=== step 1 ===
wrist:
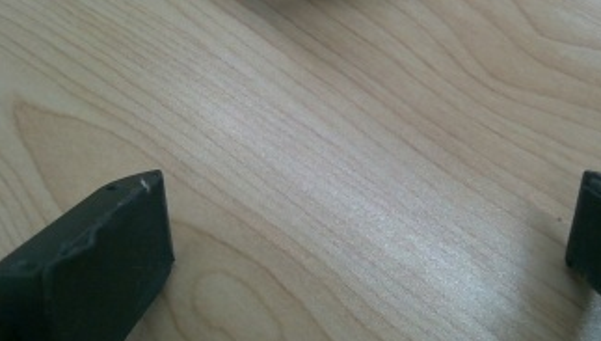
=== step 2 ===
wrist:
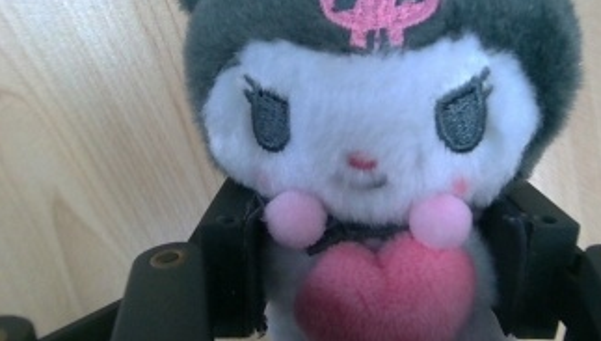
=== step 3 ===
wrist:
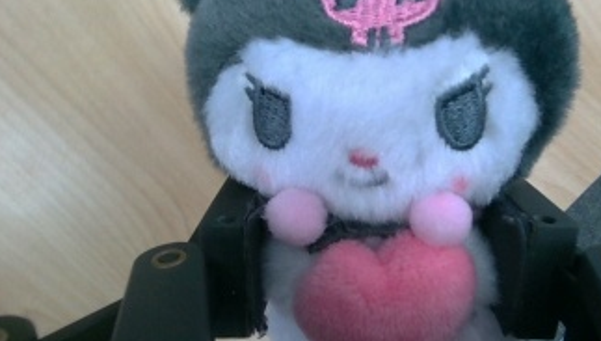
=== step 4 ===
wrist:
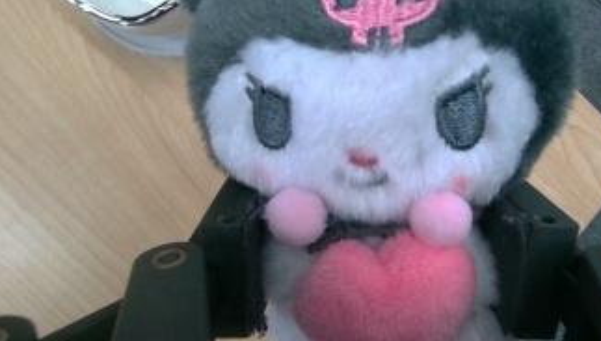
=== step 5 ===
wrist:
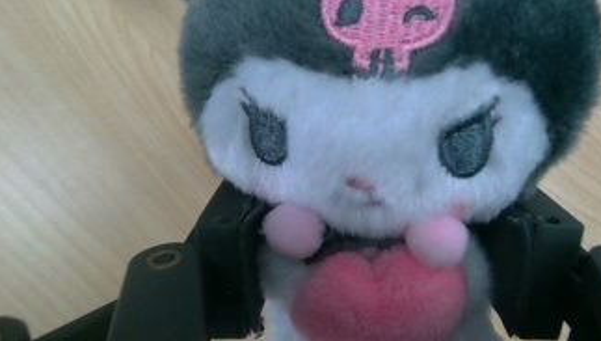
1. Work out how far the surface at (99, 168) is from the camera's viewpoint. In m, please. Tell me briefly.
Approximately 0.243m.
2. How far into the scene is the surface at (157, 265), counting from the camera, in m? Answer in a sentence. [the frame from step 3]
That's 0.070m.
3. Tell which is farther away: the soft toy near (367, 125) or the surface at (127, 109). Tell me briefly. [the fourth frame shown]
Farther: the surface at (127, 109)
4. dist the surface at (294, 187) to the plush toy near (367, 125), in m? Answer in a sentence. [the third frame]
I get 0.018m.
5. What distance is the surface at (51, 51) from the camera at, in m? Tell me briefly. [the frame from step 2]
About 0.148m.
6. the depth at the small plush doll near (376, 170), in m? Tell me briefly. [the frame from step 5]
Roughly 0.069m.
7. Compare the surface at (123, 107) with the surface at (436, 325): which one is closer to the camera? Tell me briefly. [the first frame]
The surface at (436, 325), it seems.
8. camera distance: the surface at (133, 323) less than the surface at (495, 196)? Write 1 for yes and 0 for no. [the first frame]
1
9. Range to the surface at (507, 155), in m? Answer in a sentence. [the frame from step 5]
It's 0.067m away.
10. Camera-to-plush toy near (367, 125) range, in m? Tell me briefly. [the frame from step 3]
Maybe 0.068m.
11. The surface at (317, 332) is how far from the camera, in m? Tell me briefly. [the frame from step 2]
Somewhere near 0.073m.
